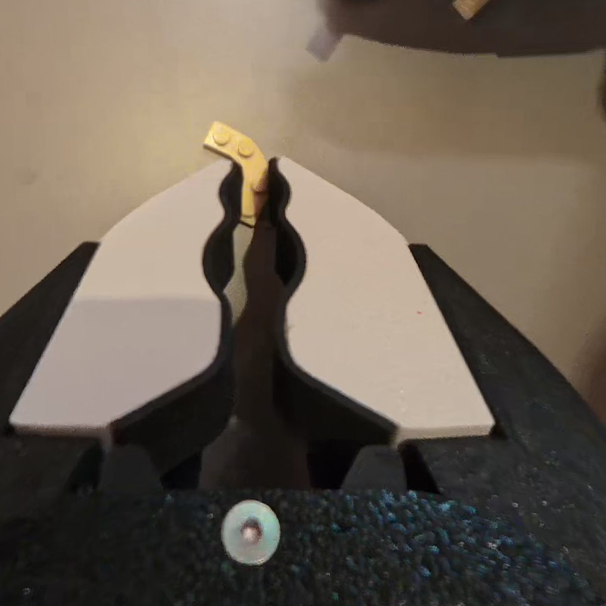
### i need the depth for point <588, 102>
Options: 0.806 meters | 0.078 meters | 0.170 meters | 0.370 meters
0.170 meters

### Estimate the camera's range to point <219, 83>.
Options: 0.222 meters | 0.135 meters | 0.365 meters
0.135 meters

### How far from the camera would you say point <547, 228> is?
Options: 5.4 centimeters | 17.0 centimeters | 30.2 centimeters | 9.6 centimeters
17.0 centimeters

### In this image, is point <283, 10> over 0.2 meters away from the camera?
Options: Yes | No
No

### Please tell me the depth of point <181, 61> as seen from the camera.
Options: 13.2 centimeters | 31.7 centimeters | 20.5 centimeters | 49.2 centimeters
13.2 centimeters

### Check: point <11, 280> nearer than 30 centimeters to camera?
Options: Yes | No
Yes

